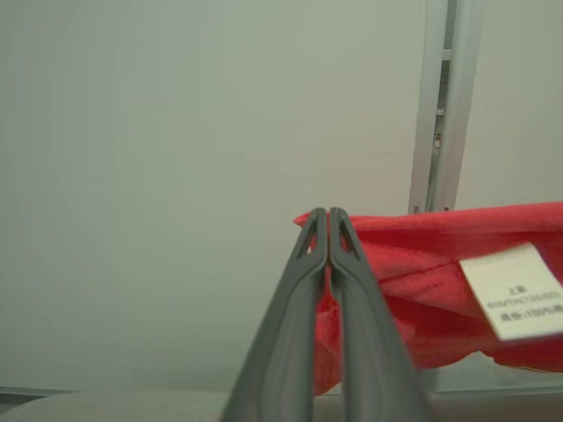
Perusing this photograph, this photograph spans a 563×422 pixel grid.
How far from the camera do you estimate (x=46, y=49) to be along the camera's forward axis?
423mm

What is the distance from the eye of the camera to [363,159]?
0.436m

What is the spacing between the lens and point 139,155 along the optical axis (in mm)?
471

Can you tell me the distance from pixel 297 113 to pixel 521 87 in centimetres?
34.2

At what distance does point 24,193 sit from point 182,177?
272 millimetres

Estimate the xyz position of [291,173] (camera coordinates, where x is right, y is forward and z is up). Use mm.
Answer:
(18, 456, 61)

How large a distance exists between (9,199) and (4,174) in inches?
1.70

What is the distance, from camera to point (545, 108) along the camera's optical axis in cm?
37.3

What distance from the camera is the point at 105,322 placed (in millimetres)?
587

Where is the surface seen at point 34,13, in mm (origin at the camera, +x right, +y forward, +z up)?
(-341, 401, 271)

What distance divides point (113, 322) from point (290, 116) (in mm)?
512

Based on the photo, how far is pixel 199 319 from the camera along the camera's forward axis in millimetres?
562

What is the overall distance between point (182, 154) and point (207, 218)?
11.2cm

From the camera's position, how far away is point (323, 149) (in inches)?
17.30

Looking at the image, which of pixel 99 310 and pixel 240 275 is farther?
pixel 99 310

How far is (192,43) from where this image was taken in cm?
41.2

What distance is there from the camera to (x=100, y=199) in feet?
1.648

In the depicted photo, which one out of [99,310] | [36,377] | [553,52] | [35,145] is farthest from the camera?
[36,377]

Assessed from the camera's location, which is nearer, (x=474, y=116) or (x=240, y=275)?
(x=474, y=116)

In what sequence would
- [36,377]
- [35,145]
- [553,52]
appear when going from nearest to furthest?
[553,52] < [35,145] < [36,377]

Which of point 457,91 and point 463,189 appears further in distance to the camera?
point 463,189

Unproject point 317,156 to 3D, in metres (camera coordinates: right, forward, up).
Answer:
(0.058, 0.443, 0.086)

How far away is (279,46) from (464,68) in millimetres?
273
